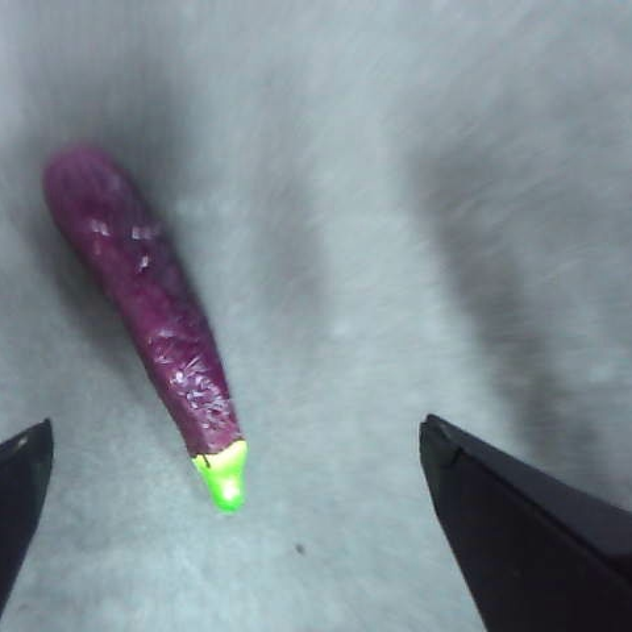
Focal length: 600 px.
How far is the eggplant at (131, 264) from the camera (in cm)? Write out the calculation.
True size ≈ 16.0 cm
Opposite edges: (65, 148), (245, 465)
Size in the image = √((245 − 65)² + (465 − 148)²) = 365 px
Depth = focal length × true size ÷ size in the image = 600 × 16.0 ÷ 365 = 26.3 cm
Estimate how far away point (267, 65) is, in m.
0.334
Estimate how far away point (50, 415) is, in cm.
26.5
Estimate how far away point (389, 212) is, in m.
0.328
